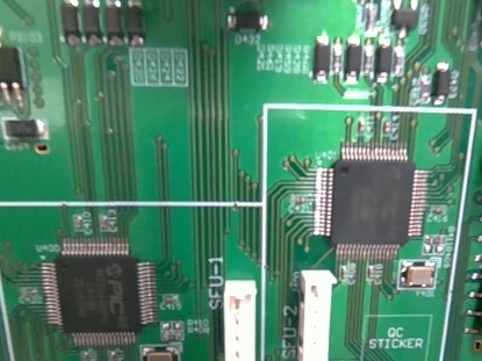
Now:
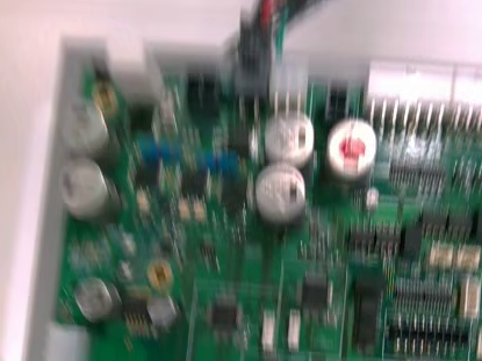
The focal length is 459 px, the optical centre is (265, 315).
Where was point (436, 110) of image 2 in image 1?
out of view
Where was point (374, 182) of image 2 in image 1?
out of view
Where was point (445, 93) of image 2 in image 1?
out of view
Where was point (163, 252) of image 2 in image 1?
out of view
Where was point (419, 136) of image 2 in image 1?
out of view
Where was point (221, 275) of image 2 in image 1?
[61, 170]
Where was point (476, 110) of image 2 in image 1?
out of view
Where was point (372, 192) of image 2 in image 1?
out of view
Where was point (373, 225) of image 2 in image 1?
out of view
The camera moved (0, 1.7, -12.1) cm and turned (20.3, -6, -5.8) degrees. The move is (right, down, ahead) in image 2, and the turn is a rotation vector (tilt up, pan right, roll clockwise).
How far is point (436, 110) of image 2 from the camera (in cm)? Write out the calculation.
In image 1: out of view, so can't triangulate
Depth by eye ≈ 16.9 cm
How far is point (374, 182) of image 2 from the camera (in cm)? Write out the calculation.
In image 1: out of view, so can't triangulate
Depth by eye ≈ 17.3 cm
